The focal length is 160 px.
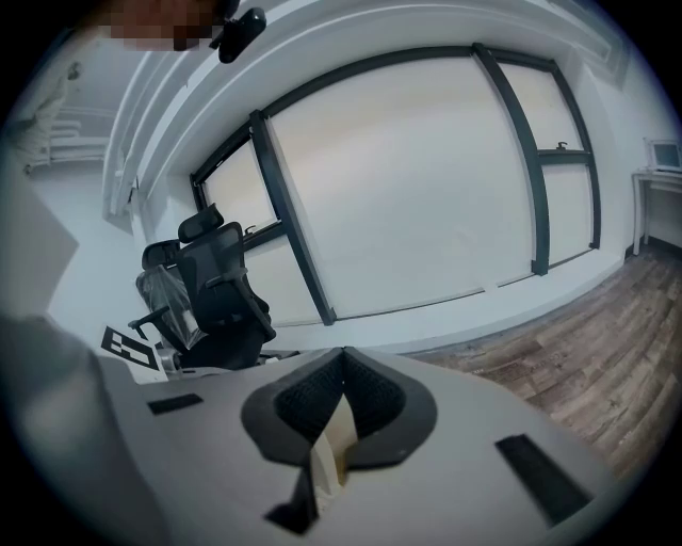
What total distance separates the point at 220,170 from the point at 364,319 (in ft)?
5.674

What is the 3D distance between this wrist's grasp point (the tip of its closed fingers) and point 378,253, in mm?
942

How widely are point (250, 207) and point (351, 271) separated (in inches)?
36.00

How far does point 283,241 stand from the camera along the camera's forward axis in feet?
3.679

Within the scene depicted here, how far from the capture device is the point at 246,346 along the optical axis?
54.1cm

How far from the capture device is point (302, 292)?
1224mm

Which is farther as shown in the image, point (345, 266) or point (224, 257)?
point (345, 266)

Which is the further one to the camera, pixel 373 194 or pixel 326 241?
pixel 326 241

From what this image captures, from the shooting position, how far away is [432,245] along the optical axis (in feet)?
2.965

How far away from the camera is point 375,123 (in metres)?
0.752

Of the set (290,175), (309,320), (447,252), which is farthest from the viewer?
(309,320)

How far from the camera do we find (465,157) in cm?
68.7

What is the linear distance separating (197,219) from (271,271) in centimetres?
65.6

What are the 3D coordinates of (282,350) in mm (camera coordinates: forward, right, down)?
(1056, -429, 598)

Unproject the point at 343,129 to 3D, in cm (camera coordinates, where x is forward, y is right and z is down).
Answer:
(80.7, 1.0, -85.0)

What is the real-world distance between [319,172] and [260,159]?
0.435m

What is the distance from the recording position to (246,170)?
3.334 ft

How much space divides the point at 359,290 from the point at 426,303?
1.569ft

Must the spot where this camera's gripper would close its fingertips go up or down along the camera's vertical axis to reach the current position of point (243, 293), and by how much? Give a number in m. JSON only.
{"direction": "down", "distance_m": 0.052}

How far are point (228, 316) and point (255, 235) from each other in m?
0.628

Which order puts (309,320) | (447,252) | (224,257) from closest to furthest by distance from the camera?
(224,257), (447,252), (309,320)

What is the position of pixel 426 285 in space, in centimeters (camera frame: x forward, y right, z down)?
(98.8, 56.0, 11.4)

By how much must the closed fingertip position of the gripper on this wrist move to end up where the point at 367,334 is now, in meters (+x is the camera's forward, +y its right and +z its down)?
(0.857, 0.165, 0.365)

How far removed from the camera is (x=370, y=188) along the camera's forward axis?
2.927 feet

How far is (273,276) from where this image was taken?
125.3 centimetres

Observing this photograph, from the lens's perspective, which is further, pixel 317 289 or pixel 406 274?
pixel 317 289

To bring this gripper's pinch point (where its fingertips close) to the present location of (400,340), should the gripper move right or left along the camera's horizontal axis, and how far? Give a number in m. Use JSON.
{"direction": "right", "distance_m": 0.328}
